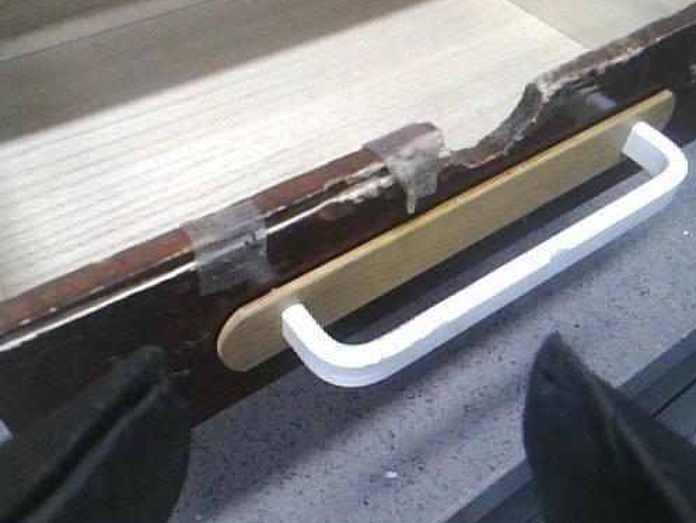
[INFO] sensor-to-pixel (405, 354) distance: 0.20 m.
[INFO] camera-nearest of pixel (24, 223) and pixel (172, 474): Pixel (172, 474).
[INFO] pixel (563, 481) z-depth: 0.10 m.
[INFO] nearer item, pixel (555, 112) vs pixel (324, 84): Pixel (555, 112).
